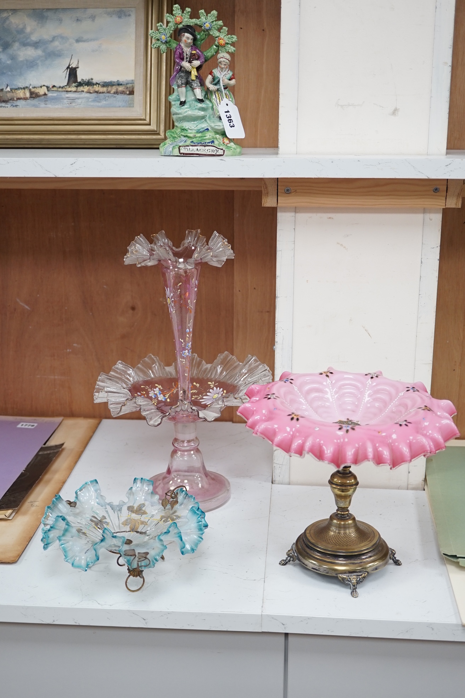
(1) I need the length of the fluted pink glass bowl at [351, 418]. (in feet)
Solution: 0.8 feet
(2) Next: overall length of the ruffled glass trumpet vase at [188, 370]. (in feet)
Solution: 1.2 feet
(3) What's your best estimate of how long the blue frilled glass dish at [123, 526] is, in feet?
Solution: 0.6 feet
